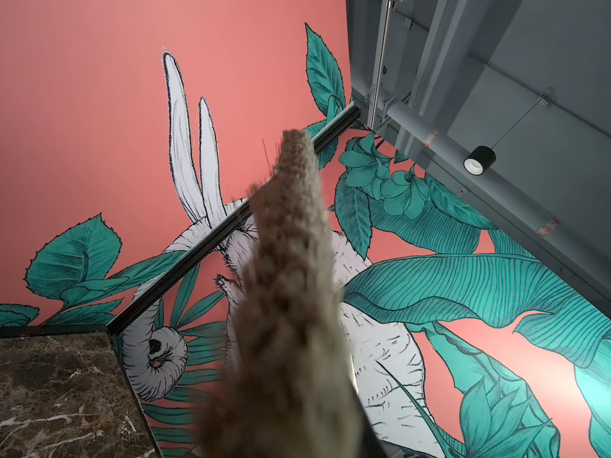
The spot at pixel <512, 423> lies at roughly 54.2 cm from the camera.
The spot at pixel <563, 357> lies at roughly 55.8 cm from the camera.
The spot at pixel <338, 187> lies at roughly 77.2 cm from the camera.
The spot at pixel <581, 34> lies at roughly 176.3 cm from the camera.
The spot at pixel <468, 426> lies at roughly 7.1 cm from the camera.
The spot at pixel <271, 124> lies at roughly 64.6 cm from the camera.
